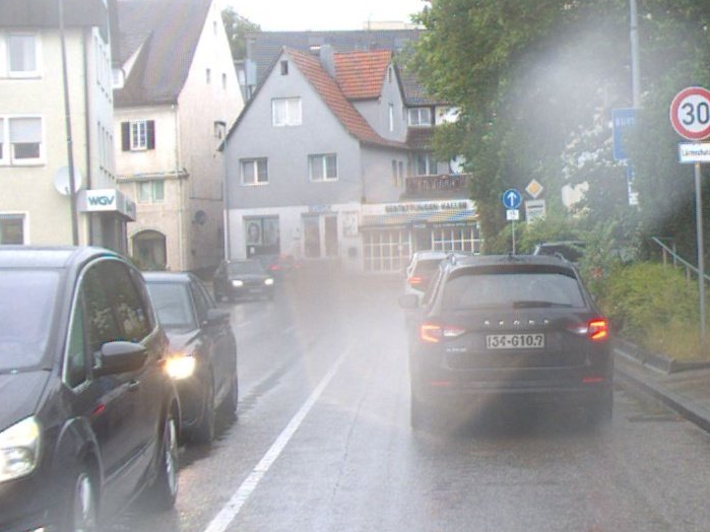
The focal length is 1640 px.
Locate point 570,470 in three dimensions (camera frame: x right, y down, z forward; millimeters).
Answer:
(1536, 1405, 11702)

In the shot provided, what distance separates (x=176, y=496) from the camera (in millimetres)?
10413

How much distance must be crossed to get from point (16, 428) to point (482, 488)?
175 inches

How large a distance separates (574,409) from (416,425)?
1.28 meters

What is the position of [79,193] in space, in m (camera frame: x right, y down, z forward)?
(-8.92, -2.29, 55.76)

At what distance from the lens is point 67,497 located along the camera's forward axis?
7176 mm

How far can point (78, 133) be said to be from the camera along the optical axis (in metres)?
56.2

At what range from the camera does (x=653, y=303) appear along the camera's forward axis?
20.8 m

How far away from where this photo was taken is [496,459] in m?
12.7

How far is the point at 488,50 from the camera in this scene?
33812 mm

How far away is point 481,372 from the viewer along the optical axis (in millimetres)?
13137

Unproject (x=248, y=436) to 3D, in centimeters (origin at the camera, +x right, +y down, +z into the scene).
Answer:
(-95, 146, 1509)

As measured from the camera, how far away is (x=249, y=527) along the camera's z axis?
9878mm

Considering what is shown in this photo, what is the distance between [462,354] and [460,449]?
726 mm

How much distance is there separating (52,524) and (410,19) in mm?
33311

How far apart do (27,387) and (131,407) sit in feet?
3.93

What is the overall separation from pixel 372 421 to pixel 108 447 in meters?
7.64

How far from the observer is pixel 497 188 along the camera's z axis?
198 ft
